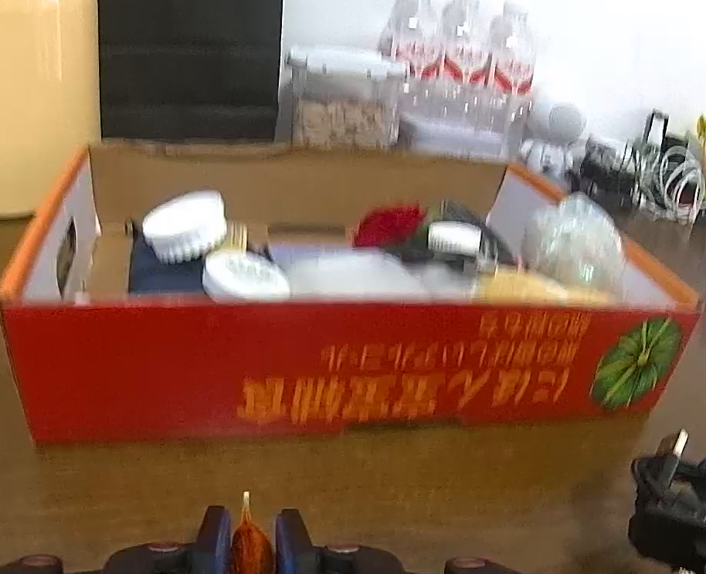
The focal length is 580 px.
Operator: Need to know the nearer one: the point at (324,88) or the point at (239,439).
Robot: The point at (239,439)
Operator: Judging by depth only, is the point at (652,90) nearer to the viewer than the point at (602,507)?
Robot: No
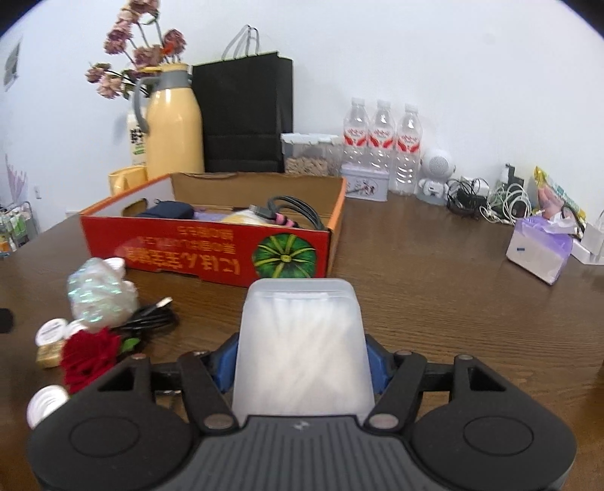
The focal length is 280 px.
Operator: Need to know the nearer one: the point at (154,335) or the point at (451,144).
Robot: The point at (154,335)
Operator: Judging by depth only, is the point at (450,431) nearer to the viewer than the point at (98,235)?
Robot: Yes
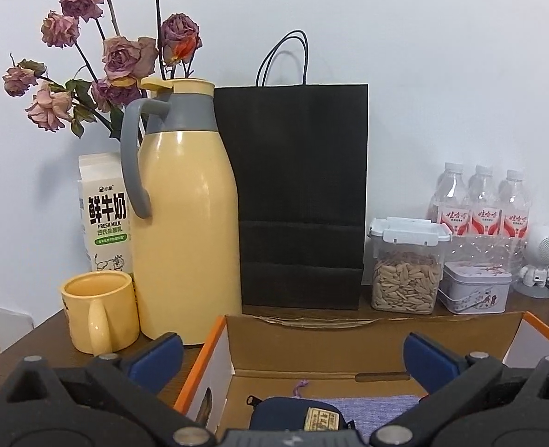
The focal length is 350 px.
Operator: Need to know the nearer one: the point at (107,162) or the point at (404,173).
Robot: The point at (107,162)
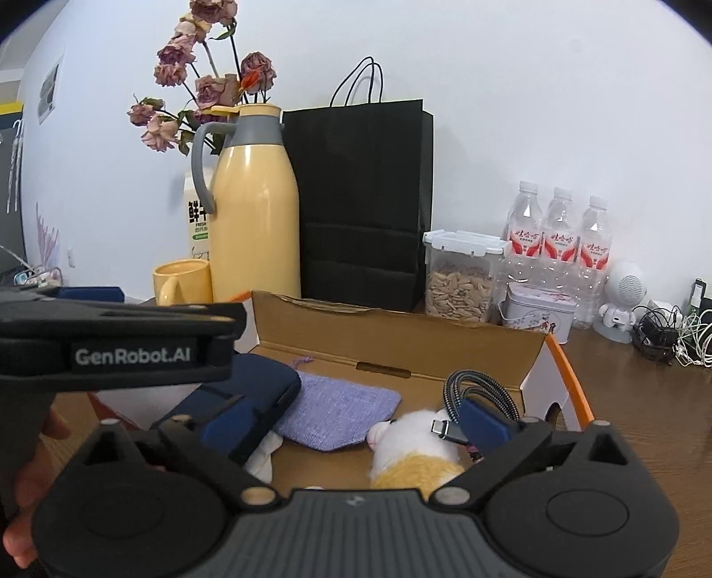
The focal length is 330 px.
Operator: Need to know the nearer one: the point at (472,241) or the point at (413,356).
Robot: The point at (413,356)
